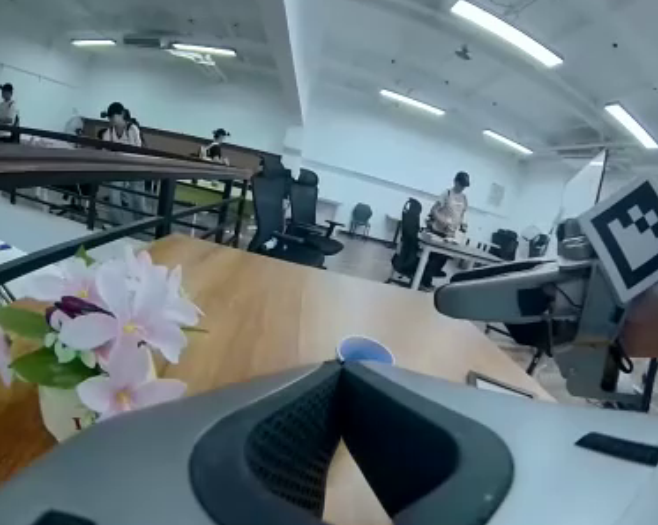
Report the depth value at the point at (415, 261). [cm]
284.5 cm
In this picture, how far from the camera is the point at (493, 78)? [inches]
127.9 in
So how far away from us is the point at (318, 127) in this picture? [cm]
525.2 cm
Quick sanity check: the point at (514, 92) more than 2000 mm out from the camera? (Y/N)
Y
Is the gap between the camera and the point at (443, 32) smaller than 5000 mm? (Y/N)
Y
